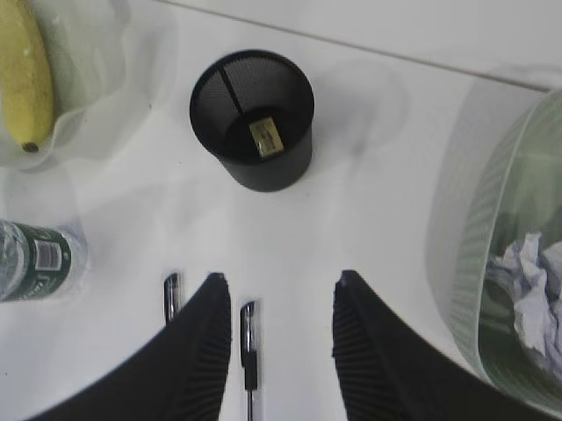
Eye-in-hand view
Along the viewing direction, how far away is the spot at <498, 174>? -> Around 28.3 cm.
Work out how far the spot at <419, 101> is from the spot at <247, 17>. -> Around 17.9 cm.
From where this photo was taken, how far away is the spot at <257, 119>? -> Around 38.2 cm.
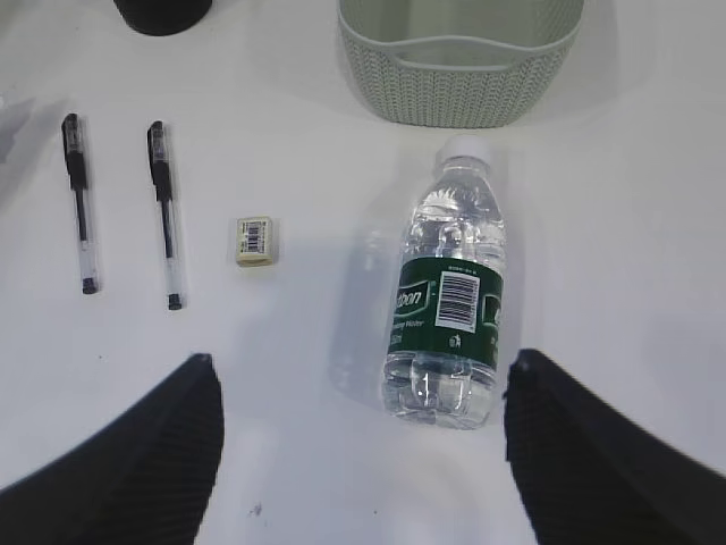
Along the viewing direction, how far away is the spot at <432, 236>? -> Around 31.9 cm.
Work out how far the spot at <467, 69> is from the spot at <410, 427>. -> Around 21.3 cm.
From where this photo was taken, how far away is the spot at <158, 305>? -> Around 36.7 cm.
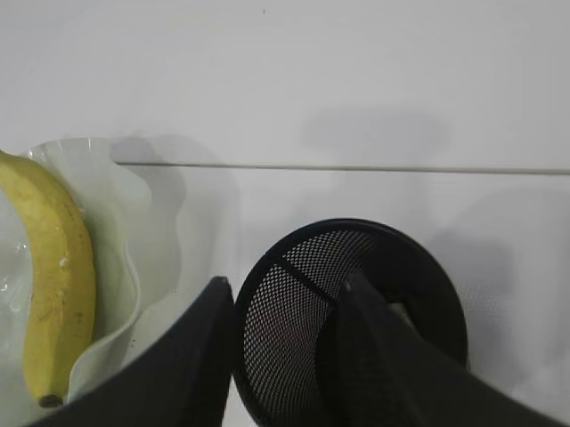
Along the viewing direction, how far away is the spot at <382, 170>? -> Around 28.7 cm.
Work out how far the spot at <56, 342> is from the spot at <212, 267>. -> Around 10.4 cm.
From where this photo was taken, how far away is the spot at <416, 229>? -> Around 26.0 cm.
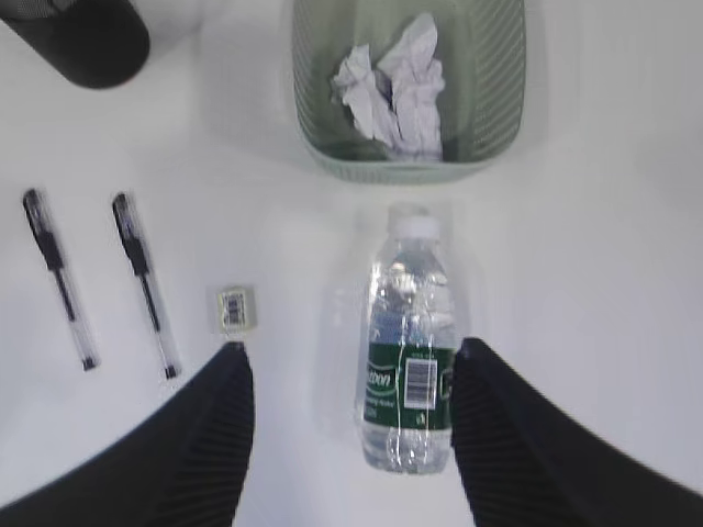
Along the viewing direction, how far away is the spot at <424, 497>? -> Around 39.3 cm.
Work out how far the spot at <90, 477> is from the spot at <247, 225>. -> Around 36.1 cm.
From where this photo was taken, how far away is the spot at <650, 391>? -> Around 40.7 cm.
